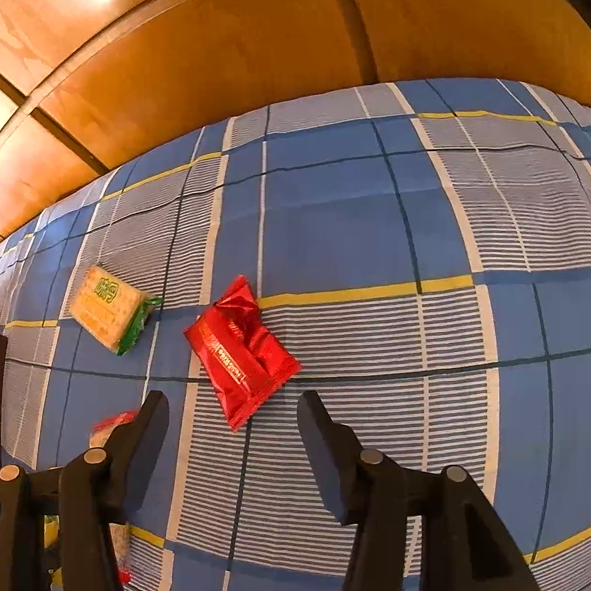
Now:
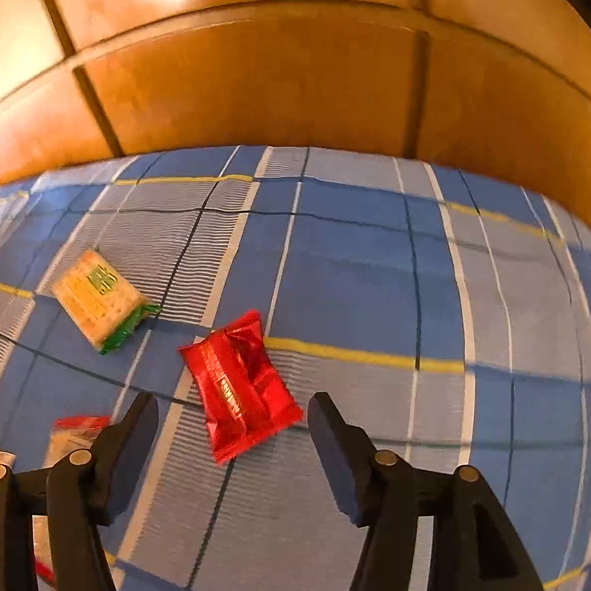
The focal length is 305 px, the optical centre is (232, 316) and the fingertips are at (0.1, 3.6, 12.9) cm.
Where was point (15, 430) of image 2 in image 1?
[64, 444]
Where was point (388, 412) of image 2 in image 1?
[396, 345]
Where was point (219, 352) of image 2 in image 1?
[214, 325]
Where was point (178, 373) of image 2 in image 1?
[188, 354]
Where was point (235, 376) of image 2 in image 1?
[231, 344]
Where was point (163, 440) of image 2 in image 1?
[186, 419]
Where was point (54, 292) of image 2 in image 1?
[72, 313]
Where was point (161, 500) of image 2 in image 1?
[194, 476]
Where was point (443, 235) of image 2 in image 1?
[420, 148]
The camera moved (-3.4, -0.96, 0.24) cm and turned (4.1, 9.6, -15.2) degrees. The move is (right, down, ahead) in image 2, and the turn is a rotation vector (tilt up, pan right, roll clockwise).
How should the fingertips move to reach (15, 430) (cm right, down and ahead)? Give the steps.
Match in image 1: (64, 444)
Lens distortion: too large to triangulate
Depth by eye ≈ 17.6 cm
Right of the camera ≈ -16.5 cm
Down from the camera ≈ 8.7 cm
From the fingertips = (right, down, depth) − fingertips = (-16.5, 8.7, 17.6) − (0.1, 3.6, 12.9) = (-16.6, 5.1, 4.7) cm
Would the fingertips close on that exact spot? no
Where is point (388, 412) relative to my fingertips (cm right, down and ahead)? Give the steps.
Match in image 1: (396, 345)
Lens distortion: too large to triangulate
Depth by eye ≈ 14.5 cm
Right of the camera ≈ 8.5 cm
Down from the camera ≈ 5.2 cm
From the fingertips = (right, down, depth) − fingertips = (8.5, 5.2, 14.5) − (0.1, 3.6, 12.9) = (8.4, 1.6, 1.6) cm
Would the fingertips close on that exact spot? no
